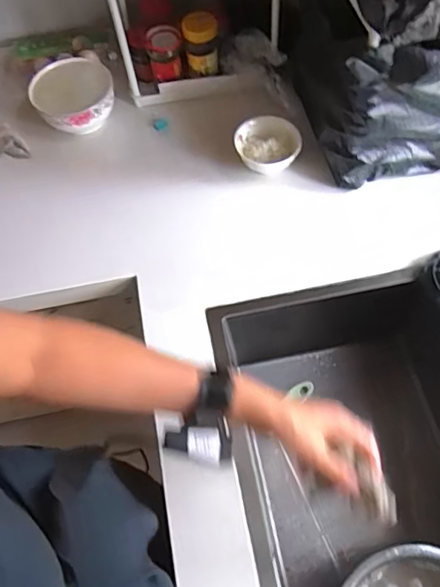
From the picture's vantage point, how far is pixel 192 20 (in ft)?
2.981

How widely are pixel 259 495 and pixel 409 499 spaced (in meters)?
0.462

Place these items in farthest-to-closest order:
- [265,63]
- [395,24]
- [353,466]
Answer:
[265,63], [395,24], [353,466]

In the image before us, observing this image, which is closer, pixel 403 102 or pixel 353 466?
pixel 353 466

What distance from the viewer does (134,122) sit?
0.988m

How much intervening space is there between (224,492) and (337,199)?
57.0cm

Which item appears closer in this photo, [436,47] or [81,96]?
[436,47]

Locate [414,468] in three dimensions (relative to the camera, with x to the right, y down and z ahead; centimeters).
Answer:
(40.8, 36.7, 102.1)

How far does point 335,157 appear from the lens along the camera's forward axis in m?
0.822

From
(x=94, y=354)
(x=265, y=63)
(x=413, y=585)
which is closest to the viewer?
(x=94, y=354)

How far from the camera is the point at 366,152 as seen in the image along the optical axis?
31.66 inches

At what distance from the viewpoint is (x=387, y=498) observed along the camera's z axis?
514 mm

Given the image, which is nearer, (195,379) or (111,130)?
(195,379)

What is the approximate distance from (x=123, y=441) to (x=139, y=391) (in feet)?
1.376

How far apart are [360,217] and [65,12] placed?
70.0cm

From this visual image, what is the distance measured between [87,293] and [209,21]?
543 millimetres

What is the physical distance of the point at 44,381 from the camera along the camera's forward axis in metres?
0.421

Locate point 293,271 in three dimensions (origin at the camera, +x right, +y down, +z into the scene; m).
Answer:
(0.152, -0.045, 1.005)

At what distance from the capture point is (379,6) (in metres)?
0.582

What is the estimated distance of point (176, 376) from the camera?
1.539ft

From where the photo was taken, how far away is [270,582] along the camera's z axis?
2.109 feet

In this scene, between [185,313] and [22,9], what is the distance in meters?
0.676

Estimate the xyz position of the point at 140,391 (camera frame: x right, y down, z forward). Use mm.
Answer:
(-74, 91, 459)
